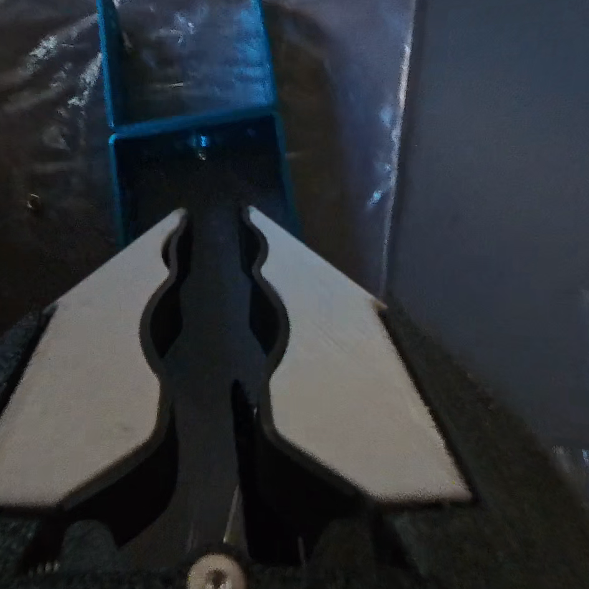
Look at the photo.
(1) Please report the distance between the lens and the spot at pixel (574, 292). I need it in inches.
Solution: I'd say 7 in.
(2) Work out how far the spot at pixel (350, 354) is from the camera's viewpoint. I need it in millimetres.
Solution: About 88 mm from the camera.
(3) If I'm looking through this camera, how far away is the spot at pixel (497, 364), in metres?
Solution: The spot at pixel (497, 364) sits about 0.18 m away.
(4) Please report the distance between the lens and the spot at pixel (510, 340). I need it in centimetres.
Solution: I'd estimate 18 cm.
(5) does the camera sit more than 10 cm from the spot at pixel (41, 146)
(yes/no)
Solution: yes
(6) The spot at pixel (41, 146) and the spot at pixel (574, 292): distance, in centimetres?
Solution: ~19 cm
